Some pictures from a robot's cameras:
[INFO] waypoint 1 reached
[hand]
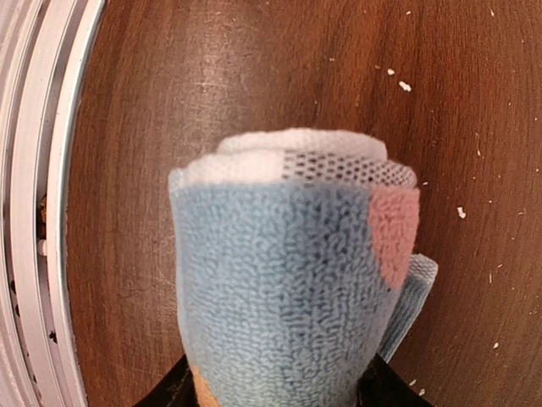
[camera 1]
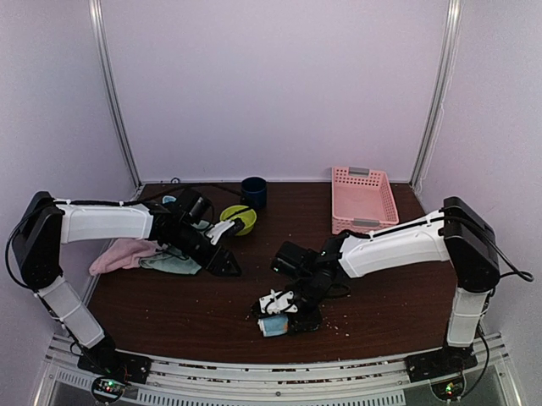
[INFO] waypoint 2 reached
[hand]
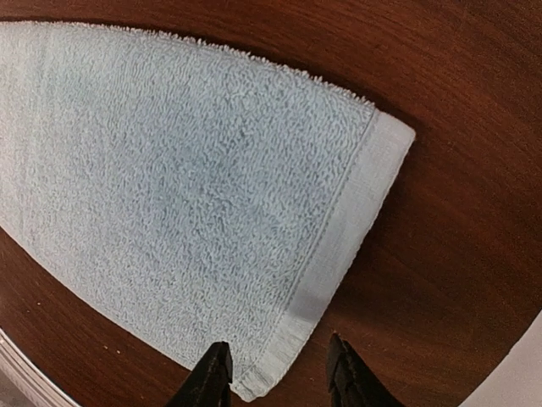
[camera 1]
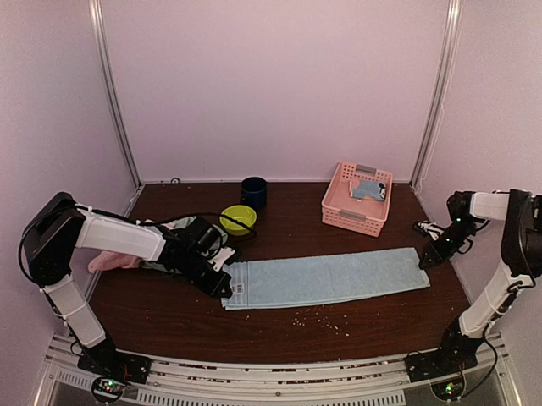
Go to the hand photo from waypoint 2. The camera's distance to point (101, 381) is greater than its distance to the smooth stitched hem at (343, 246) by 6.1 centimeters.
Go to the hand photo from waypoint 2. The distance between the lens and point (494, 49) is 8.6 centimeters.
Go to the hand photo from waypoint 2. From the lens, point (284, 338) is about 12.6 centimeters away.
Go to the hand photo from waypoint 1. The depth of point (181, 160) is 9.4 centimeters.
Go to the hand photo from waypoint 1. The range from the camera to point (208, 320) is 4.7 centimeters.
